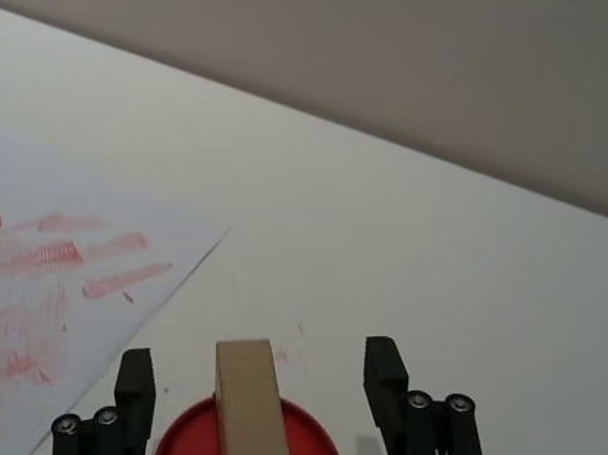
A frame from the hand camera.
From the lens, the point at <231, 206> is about 29.7 centimeters away.
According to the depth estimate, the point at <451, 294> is 27.7 centimeters from the camera.
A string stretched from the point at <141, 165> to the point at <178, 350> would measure 12.5 centimeters.
